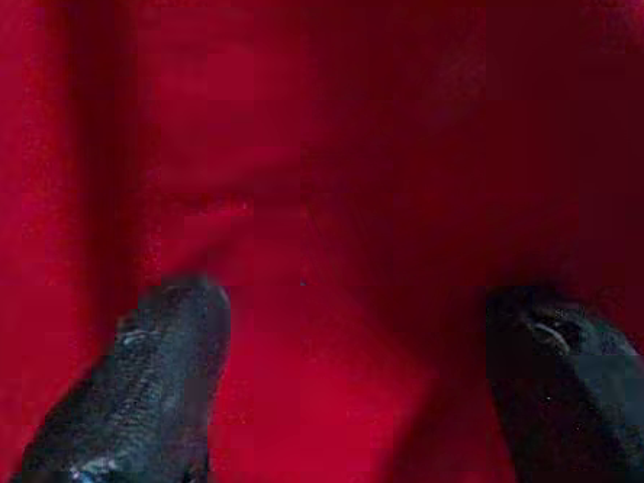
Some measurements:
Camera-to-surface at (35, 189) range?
11.1 cm
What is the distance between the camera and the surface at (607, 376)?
6.9 cm
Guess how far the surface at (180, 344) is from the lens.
7.5 cm
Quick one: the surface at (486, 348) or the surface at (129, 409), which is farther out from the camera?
The surface at (486, 348)
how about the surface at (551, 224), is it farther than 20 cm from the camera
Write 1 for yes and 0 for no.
0
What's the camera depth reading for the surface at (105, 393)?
6.4 cm
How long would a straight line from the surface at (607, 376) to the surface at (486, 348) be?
2.7 cm
